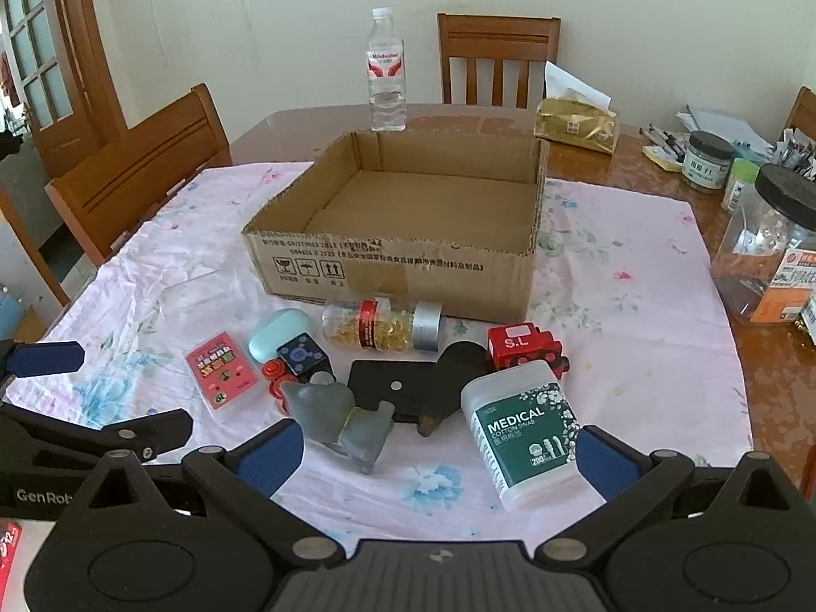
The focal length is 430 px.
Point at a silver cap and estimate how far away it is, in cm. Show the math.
Position in the image: (426, 327)
Edges: (424, 350), (428, 302)
Size in the image = sqrt((428 - 424)**2 + (350 - 302)**2) = 48 px
Real size ~ 3.6 cm
Distance = focal length * real size / size in the image = 430 * 3.6 / 48 = 32.2 cm
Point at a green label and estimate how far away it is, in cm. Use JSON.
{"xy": [521, 435], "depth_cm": 24.0}
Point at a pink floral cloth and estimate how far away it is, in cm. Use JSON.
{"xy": [626, 302], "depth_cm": 36.7}
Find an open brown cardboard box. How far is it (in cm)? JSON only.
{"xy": [398, 273], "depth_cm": 33.3}
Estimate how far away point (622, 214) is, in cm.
46.7
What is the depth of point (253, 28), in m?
1.18
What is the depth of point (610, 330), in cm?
34.5
